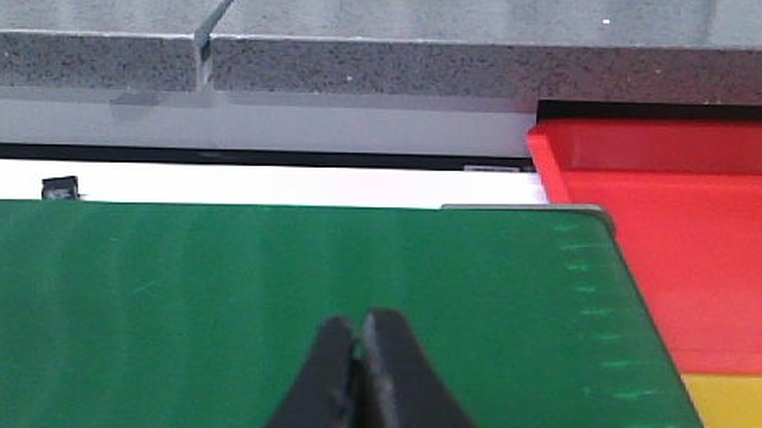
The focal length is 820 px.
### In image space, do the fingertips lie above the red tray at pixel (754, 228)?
No.

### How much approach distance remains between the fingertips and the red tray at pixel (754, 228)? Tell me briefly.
14 in forward.

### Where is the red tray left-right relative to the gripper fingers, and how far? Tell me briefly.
9 in right, approximately.

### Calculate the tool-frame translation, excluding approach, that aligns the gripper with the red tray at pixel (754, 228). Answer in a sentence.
You'd move 9 in right and 6 in down.

